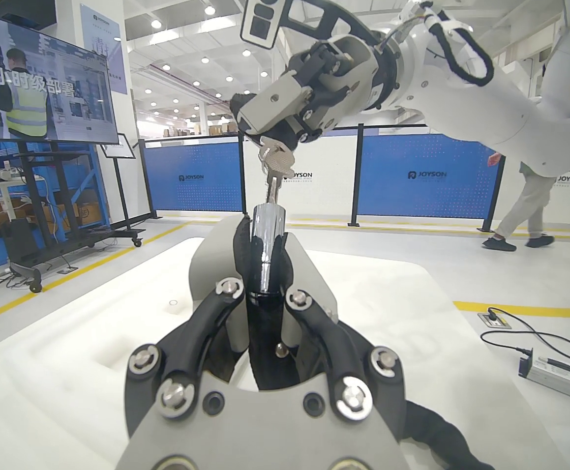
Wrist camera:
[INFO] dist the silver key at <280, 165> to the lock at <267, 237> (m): 0.06
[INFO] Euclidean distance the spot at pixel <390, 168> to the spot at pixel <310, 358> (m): 3.15
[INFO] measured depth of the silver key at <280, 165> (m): 0.16
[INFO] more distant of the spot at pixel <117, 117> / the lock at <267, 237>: spot at pixel <117, 117>
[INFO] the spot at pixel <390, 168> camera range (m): 2.86
